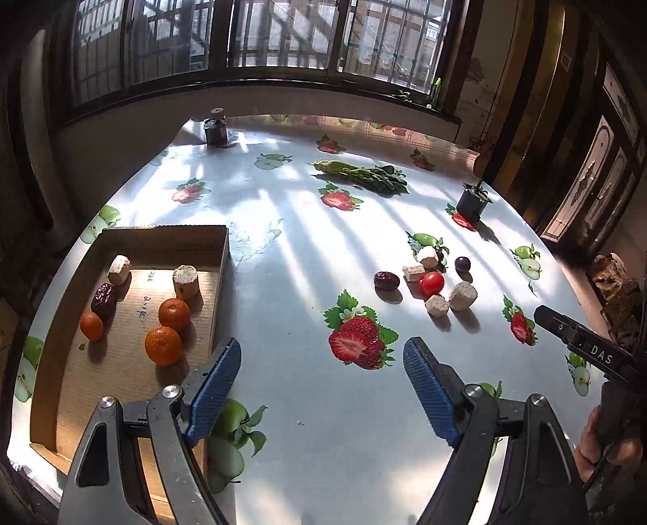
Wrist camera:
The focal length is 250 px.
<question>Given the dark plum seen at [462, 264] and the cardboard box seen at [121, 242], return the one farther from the camera.</question>
<answer>The dark plum</answer>
<question>How much larger is the depth of pixel [153, 236] than that of pixel [141, 342]? Round it.</question>
<answer>7 cm</answer>
<question>In terms of distance to the camera, which is greater: pixel [347, 473] or pixel [450, 259]?</question>
<answer>Pixel [450, 259]</answer>
